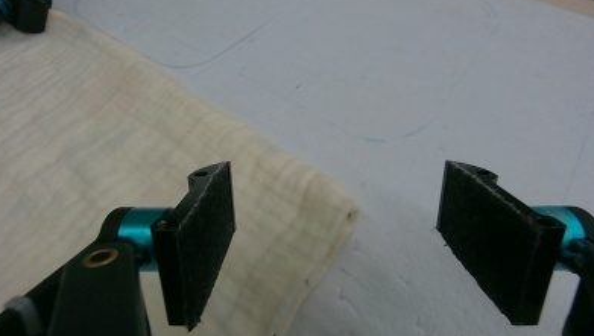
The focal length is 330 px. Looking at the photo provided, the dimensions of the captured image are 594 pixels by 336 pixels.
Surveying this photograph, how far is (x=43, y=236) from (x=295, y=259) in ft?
0.369

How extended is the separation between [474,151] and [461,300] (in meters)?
0.078

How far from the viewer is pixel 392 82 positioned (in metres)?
0.199

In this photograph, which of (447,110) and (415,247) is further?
(447,110)

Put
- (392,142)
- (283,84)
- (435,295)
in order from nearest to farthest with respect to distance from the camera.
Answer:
(435,295) → (392,142) → (283,84)

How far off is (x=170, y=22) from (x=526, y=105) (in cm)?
24.0

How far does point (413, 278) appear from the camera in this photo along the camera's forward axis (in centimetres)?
13.2

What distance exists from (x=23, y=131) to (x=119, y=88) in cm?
5.3

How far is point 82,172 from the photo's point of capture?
0.165 m

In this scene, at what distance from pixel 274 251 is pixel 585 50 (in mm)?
243

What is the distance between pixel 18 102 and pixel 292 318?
0.196 metres

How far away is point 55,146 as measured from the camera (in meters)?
0.175

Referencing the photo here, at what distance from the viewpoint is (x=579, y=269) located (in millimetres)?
63

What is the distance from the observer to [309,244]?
5.21 inches

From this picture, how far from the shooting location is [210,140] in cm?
16.7

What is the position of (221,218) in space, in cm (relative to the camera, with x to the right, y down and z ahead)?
(-2.1, 1.4, 9.1)

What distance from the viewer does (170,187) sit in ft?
0.516

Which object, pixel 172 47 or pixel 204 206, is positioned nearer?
pixel 204 206

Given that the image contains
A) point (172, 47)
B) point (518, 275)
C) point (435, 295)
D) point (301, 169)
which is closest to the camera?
point (518, 275)

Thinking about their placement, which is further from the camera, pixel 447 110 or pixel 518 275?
pixel 447 110

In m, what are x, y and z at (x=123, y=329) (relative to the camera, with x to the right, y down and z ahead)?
(-0.025, 0.023, 0.047)

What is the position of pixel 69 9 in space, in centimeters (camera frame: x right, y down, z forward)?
(-17.3, -12.0, 25.2)

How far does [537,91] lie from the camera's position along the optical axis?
0.193 metres
